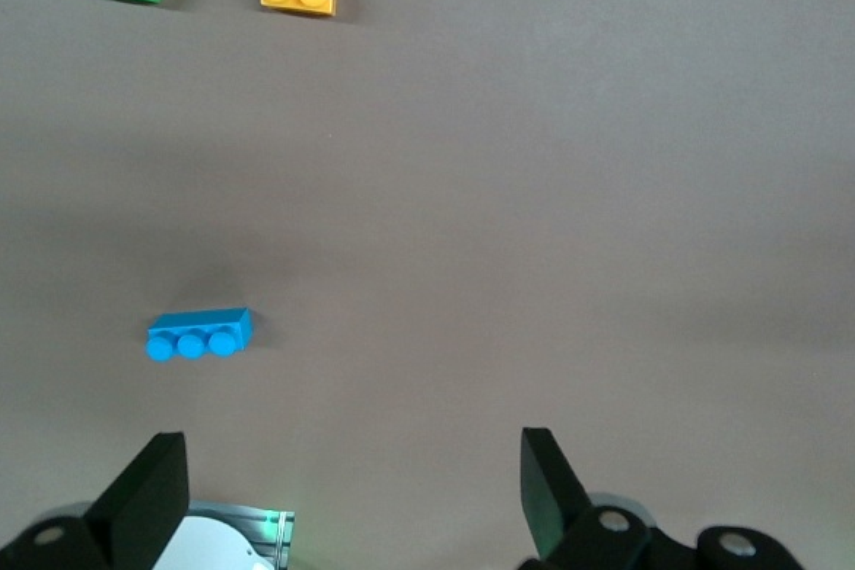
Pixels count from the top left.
How big is the sideways gap from the hand to the blue brick, and which way?
a. 16.3 cm to the left
b. 16.3 cm to the right

a

